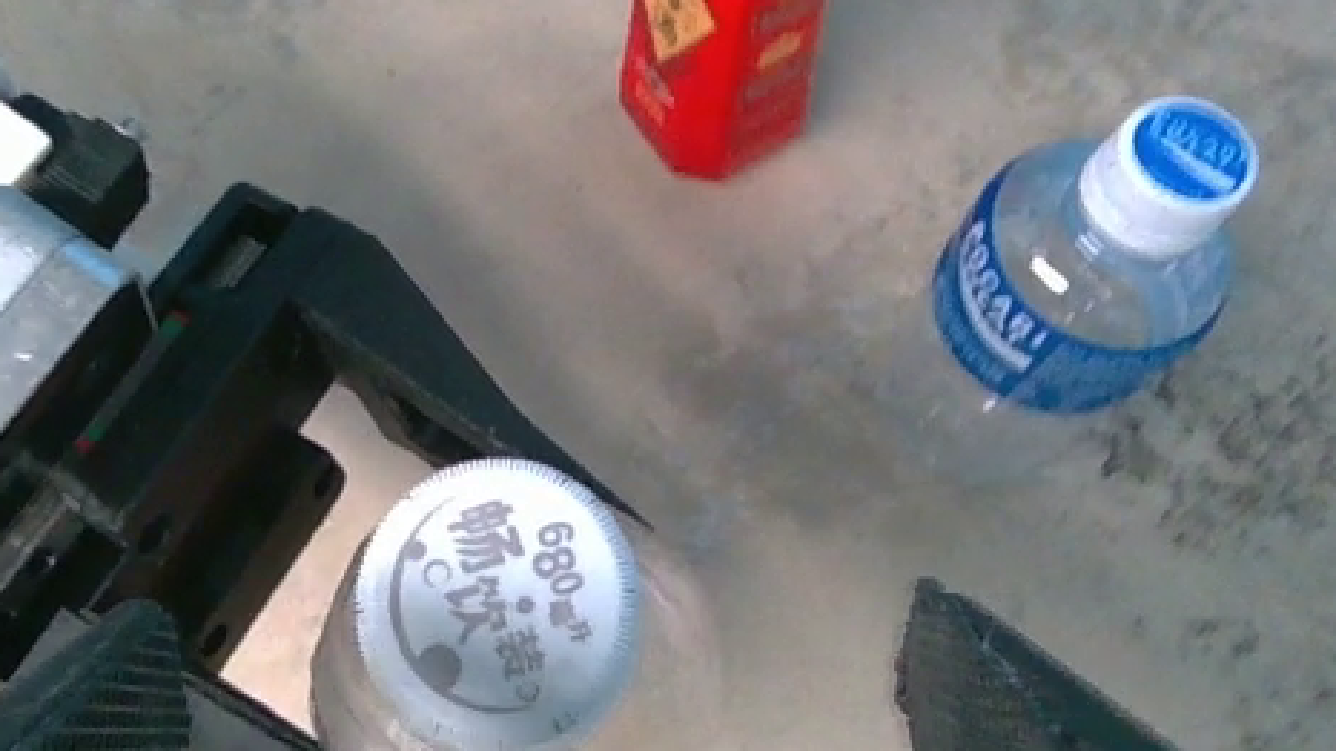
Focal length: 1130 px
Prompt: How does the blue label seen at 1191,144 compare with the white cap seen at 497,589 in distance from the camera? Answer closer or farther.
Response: Farther

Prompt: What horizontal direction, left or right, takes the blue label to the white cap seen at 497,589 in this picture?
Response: Left

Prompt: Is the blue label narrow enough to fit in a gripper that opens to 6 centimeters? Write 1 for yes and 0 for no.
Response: 1

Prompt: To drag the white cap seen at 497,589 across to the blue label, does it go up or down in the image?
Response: Up

